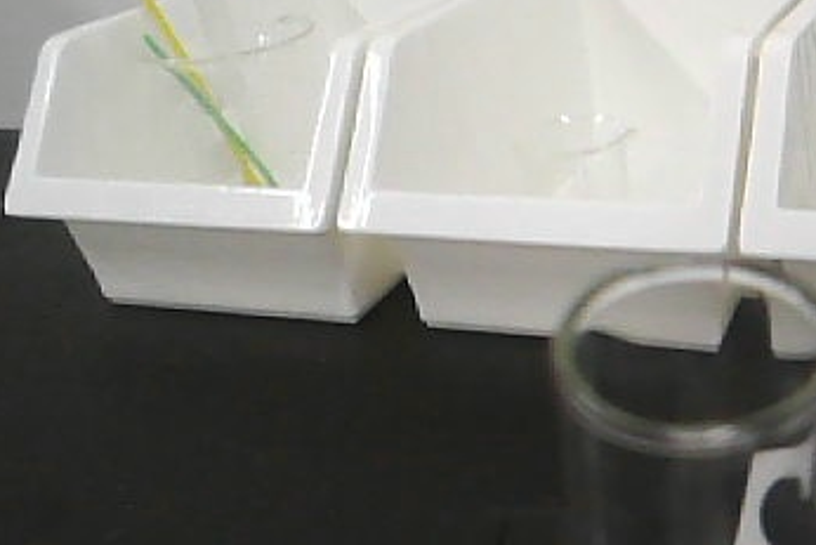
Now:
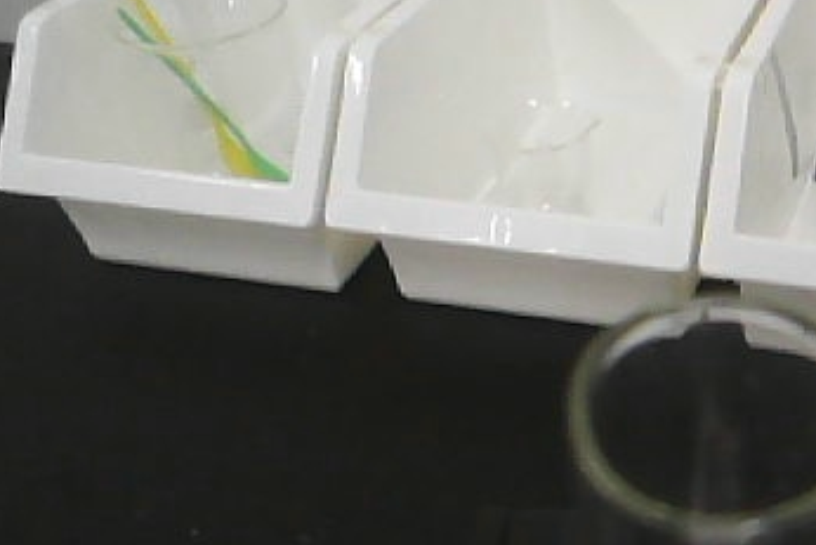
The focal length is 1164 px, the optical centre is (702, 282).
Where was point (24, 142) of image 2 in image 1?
[38, 164]
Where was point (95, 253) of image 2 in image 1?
[109, 296]
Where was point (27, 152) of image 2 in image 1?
[39, 174]
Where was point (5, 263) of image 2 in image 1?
[16, 304]
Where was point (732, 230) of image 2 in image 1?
[774, 206]
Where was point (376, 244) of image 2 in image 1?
[399, 275]
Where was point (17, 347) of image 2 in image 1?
[12, 378]
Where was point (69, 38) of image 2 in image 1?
[90, 62]
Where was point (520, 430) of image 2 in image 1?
[541, 441]
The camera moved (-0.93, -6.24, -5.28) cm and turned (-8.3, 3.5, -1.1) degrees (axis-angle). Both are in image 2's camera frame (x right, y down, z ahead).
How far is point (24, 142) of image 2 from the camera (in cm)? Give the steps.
In image 1: (38, 164)
Lens distortion: small
Corrected for the turn = (38, 164) rotated by (8.3, -3.5, 1.1) degrees = (-76, -33)
Disparity in y = -33 - 142 = -175 px
Pixels from centre = -33 - 282 = -315 px
Depth = (focal length * move down - pixels from centre * move ahead) / disparity = (1164 * (-6.24) - (-315) * (-5.28)) / (-175) = (-7263.36 - 1663.2) / (-175) = -8926.56 / (-175) = 51.0 cm
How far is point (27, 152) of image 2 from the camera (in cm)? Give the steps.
In image 1: (39, 174)
Lens distortion: small
Corrected for the turn = (39, 174) rotated by (8.3, -3.5, 1.1) degrees = (-74, -22)
Disparity in y = -22 - 152 = -174 px
Pixels from centre = -22 - 282 = -304 px
Depth = (focal length * move down - pixels from centre * move ahead) / disparity = (1164 * (-6.24) - (-304) * (-5.28)) / (-174) = (-7263.36 - 1605.12) / (-174) = -8868.48 / (-174) = 51.0 cm
